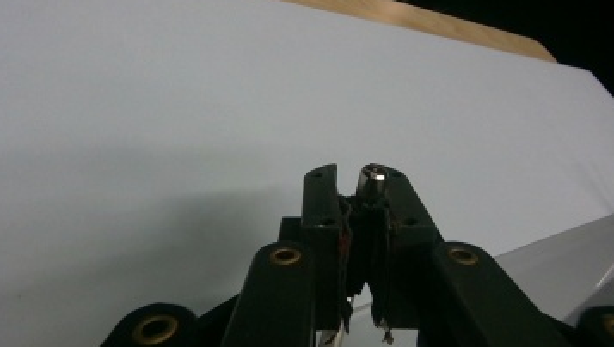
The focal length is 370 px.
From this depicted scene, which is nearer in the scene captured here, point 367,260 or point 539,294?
point 367,260

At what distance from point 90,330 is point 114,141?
6.1 centimetres

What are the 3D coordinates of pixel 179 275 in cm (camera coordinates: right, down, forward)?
(-3.8, 3.1, 11.3)

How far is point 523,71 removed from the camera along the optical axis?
37.6cm

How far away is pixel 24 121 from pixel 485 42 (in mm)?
441

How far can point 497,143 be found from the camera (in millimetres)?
259

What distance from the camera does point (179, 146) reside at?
0.455 feet

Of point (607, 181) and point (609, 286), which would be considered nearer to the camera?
point (609, 286)

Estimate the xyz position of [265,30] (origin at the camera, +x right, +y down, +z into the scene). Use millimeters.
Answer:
(-22, -78, 206)

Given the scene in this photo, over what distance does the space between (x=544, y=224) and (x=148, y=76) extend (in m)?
0.236

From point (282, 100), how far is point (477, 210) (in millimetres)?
121

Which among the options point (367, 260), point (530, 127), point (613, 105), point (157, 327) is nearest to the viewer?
point (157, 327)

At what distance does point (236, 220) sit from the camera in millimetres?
132

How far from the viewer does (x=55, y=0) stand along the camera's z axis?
0.151 metres

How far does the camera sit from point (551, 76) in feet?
1.351

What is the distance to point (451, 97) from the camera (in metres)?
0.266

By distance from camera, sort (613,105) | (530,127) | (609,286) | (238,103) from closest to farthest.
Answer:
(238,103)
(609,286)
(530,127)
(613,105)

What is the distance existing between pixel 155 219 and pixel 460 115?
0.212 m

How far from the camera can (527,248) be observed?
8.06 inches

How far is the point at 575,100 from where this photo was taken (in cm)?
40.7

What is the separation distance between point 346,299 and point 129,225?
71 mm

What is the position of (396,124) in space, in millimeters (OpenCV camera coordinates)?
(51, -28, 213)
